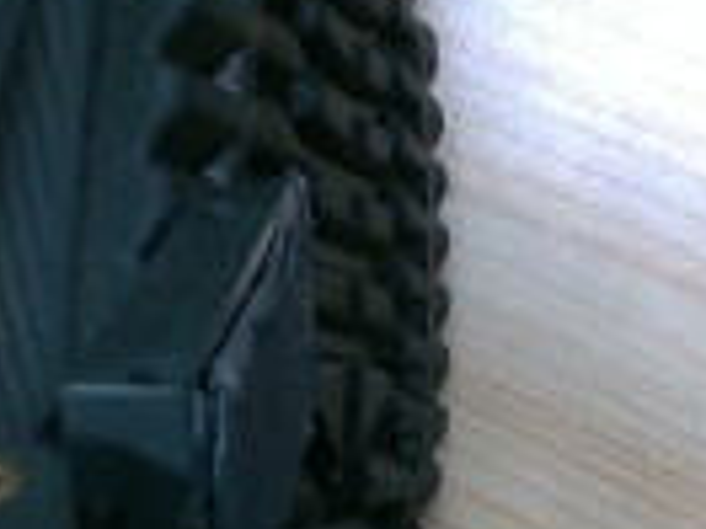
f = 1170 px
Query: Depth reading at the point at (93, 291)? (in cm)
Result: 10.2 cm
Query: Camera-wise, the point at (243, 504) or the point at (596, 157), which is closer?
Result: the point at (243, 504)
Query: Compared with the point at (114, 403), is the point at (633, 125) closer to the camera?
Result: no
